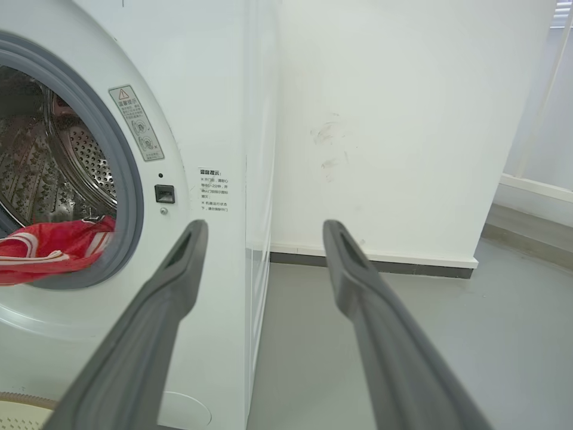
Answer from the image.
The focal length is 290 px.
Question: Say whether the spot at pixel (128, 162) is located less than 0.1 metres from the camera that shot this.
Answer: No

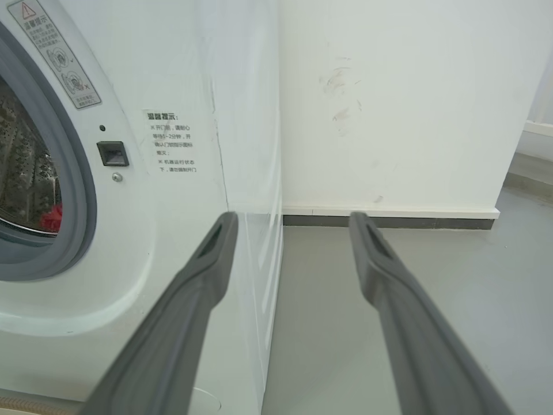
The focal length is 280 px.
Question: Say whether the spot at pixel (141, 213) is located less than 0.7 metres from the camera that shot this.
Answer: Yes

